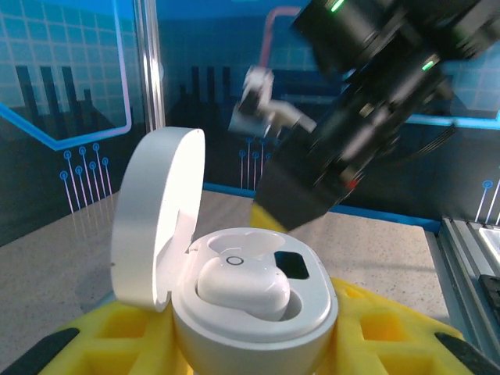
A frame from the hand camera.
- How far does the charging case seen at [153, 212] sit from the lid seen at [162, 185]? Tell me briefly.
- It comes to 5 mm.
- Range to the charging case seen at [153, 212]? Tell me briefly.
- I'd say 51 mm.
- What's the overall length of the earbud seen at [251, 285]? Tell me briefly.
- Approximately 21 mm.
